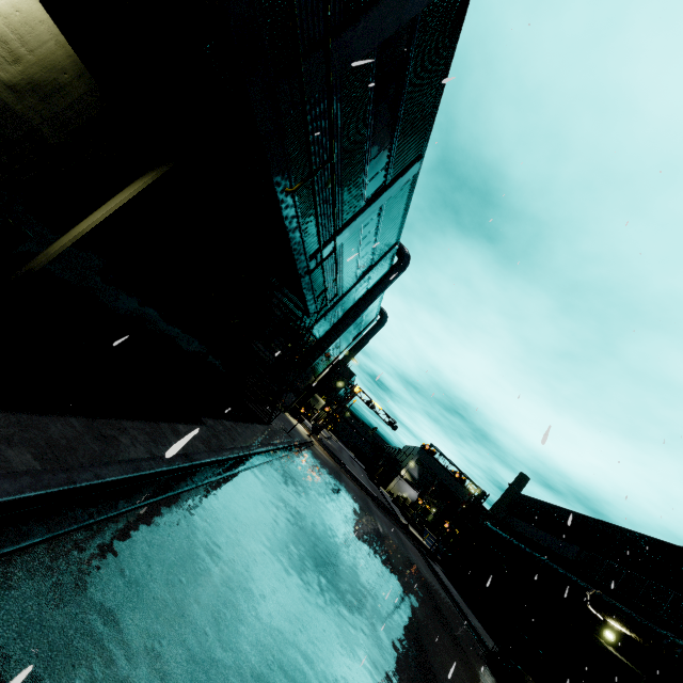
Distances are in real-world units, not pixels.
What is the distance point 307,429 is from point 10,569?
130ft

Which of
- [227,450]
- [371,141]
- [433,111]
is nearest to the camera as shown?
[227,450]

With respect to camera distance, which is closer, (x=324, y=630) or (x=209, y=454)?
(x=324, y=630)

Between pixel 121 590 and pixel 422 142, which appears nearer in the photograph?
pixel 121 590

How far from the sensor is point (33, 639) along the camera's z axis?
2820 millimetres

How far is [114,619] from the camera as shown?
11.5 feet

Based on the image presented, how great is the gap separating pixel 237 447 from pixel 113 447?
590 cm

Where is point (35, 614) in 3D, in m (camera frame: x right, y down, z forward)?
(-2.67, 2.38, 2.98)

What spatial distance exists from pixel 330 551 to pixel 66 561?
9.14m

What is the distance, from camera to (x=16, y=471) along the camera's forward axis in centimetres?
366

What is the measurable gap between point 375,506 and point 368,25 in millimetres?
37435

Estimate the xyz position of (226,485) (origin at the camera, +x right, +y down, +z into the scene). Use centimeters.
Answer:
(-294, 367, 874)

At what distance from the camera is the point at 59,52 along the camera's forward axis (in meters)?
4.75

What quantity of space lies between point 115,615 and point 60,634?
24.6 inches

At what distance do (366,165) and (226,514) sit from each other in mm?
12832

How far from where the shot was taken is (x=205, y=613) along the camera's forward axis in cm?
458

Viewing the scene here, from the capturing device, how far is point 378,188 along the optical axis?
16125 mm

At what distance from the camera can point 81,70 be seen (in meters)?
5.06

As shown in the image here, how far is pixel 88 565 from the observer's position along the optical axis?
3.77m

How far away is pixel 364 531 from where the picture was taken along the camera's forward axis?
1888 cm

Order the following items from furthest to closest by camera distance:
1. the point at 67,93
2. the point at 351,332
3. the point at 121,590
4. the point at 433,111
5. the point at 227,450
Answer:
the point at 351,332 > the point at 433,111 > the point at 227,450 > the point at 67,93 > the point at 121,590

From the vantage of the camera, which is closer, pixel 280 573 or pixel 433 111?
pixel 280 573

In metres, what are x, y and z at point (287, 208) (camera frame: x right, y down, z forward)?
(-0.96, -2.37, 6.10)
